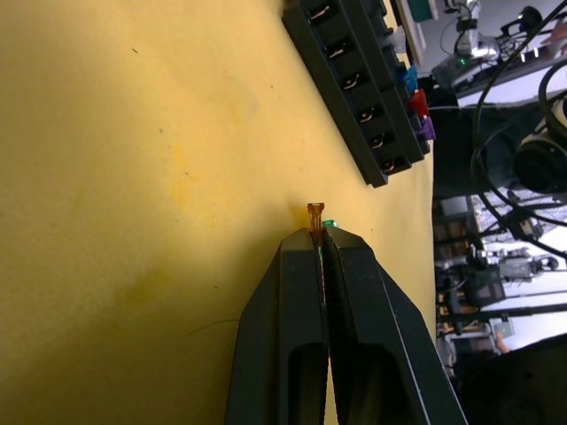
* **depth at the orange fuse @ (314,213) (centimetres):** 11
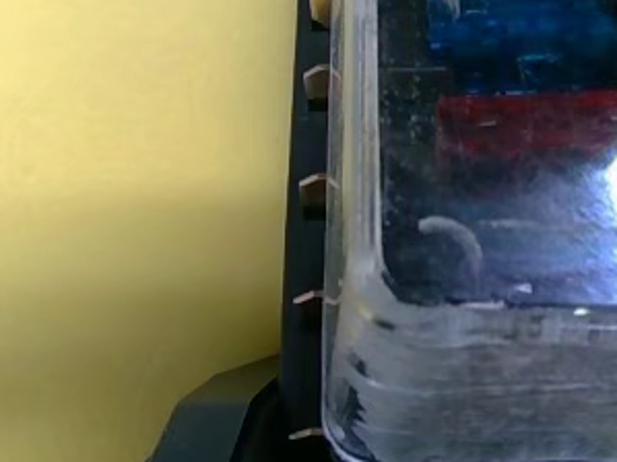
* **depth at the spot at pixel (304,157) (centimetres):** 9
